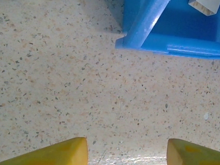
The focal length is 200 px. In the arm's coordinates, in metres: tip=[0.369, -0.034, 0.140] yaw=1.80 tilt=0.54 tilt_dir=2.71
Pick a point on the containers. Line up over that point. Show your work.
Containers: at (150, 14)
Going straight down, the gripper lands at: (85, 101)
Error right in the picture ≈ 0.029 m
Error up in the picture ≈ 0.072 m
Picture right, in the arm's axes = (cos(yaw), sin(yaw)) = (cos(1.80), sin(1.80)) = (-0.227, 0.974)
Picture up, in the arm's axes = (-sin(yaw), cos(yaw)) = (-0.974, -0.227)
Move = error right · picture right + error up · picture up = 0.029 · (-0.227, 0.974) + 0.072 · (-0.974, -0.227) = (-0.077, 0.012) m
New position = tip + move = (0.369, -0.034) + (-0.077, 0.012) = (0.292, -0.022) m
Distance to move = √((-0.077)² + 0.012²) = 0.078 m
Lined up already (within 0.02 m)? 0.078 ≥ 0.02, so no
